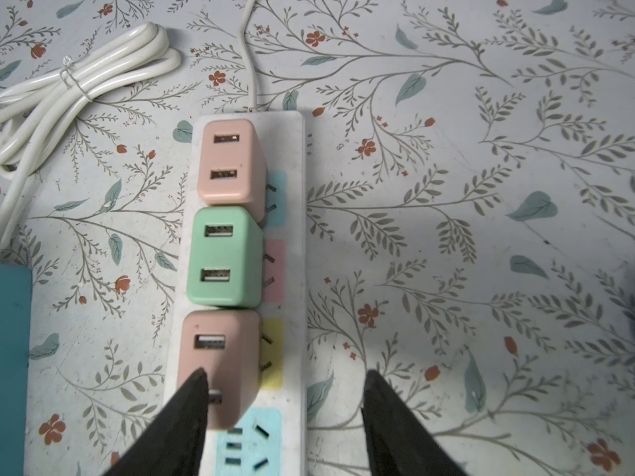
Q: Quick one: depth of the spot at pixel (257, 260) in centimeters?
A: 13.1
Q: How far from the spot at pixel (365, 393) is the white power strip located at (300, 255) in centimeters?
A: 7.9
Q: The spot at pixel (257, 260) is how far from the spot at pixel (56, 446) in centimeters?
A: 18.1
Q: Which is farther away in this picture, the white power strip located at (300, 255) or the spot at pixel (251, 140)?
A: white power strip located at (300, 255)
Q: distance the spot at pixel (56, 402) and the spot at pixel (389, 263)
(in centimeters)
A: 23.9
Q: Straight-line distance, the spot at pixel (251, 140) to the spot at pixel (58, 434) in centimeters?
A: 21.5
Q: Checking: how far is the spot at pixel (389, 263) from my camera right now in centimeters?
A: 18.8
